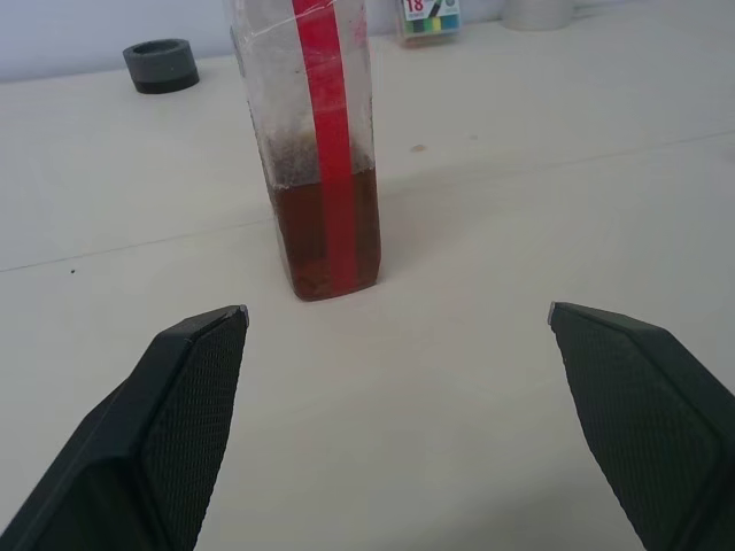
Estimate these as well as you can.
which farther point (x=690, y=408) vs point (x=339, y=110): point (x=339, y=110)
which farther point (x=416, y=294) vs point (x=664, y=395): point (x=416, y=294)
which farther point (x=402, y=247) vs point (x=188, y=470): point (x=402, y=247)
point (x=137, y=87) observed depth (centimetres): 44.9
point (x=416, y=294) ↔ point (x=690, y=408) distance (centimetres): 14.9
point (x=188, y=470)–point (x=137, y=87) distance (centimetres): 48.4
